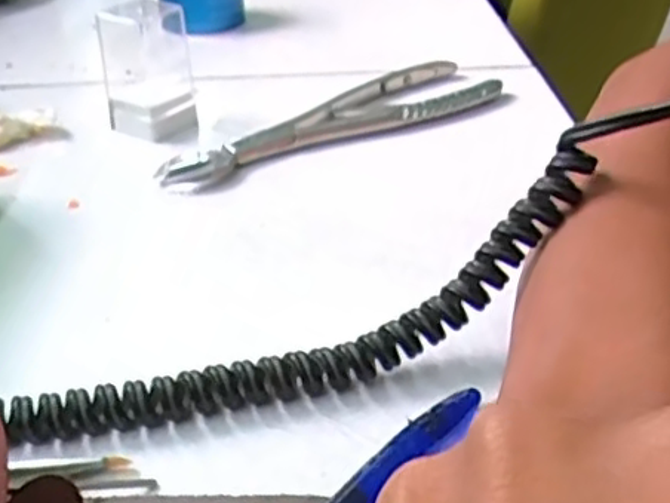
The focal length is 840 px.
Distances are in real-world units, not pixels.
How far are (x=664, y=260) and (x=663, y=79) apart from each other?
0.366ft

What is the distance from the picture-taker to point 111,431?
245 millimetres

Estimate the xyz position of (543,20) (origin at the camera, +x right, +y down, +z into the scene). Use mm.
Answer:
(264, -293, 1058)

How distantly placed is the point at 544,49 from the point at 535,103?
2.352ft

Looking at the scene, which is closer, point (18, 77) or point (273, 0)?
point (18, 77)

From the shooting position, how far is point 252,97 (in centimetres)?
50.6

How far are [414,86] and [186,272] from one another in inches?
7.03

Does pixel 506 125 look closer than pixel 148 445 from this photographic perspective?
No

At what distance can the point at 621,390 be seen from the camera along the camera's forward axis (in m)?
0.197

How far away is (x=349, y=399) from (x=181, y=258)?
0.467 ft

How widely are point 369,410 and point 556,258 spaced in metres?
0.072

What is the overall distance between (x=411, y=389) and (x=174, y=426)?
7.3cm

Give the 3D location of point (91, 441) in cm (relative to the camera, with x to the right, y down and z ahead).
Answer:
(-7.1, 5.5, 24.3)

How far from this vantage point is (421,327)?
26.0cm

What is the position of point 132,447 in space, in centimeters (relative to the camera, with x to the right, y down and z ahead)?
(-5.9, 5.7, 24.2)

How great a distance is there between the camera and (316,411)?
0.255m

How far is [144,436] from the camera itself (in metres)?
0.246

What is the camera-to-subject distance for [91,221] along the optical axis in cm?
36.3

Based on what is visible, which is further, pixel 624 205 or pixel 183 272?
pixel 183 272

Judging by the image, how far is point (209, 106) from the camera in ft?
1.660

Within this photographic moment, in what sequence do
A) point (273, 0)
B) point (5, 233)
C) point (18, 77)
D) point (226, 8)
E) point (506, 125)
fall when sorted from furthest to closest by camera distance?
point (273, 0) > point (226, 8) > point (18, 77) > point (506, 125) > point (5, 233)

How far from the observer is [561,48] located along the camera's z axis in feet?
3.686

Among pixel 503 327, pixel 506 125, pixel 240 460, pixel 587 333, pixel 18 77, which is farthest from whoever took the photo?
pixel 18 77
